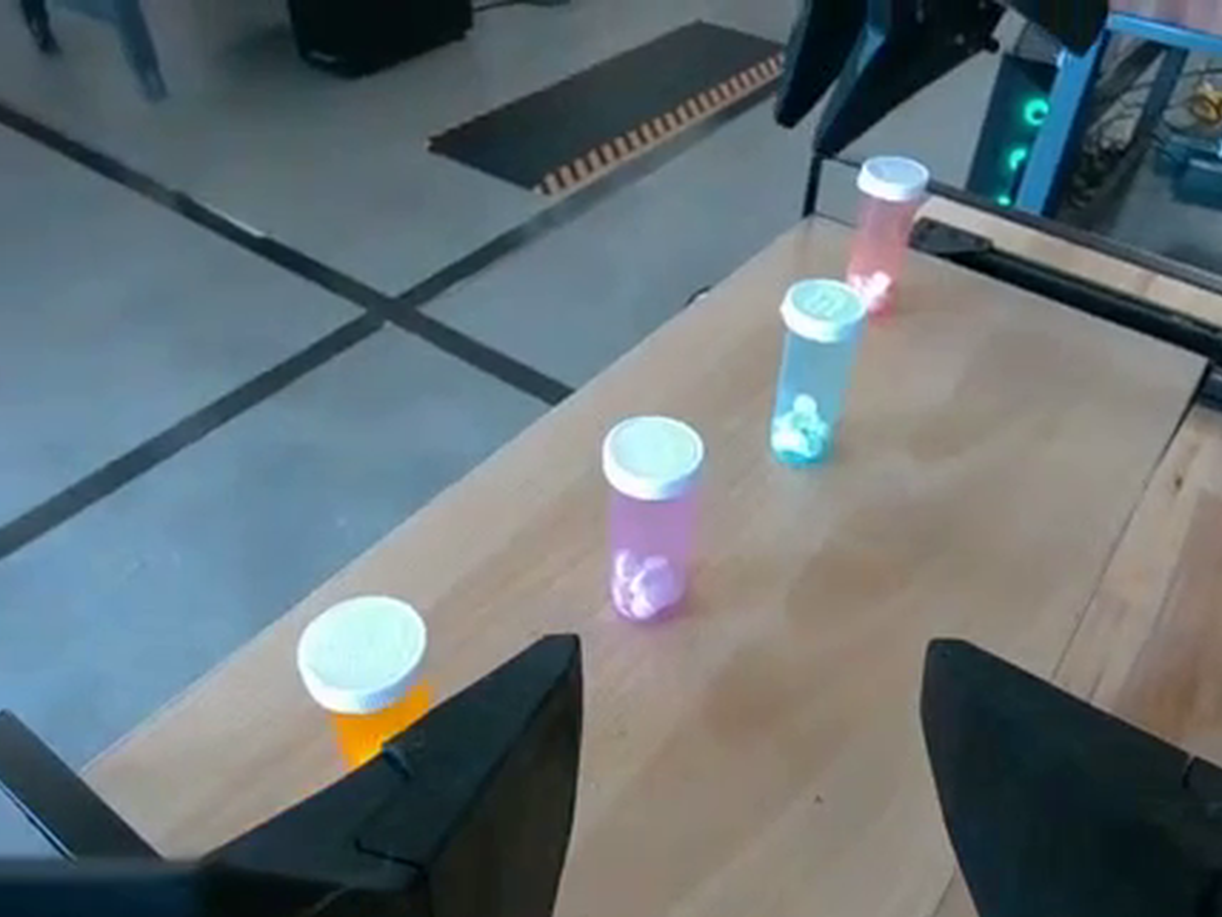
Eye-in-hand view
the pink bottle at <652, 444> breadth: 2.3 centimetres
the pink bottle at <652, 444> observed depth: 24.5 centimetres
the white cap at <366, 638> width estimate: 2.6 centimetres
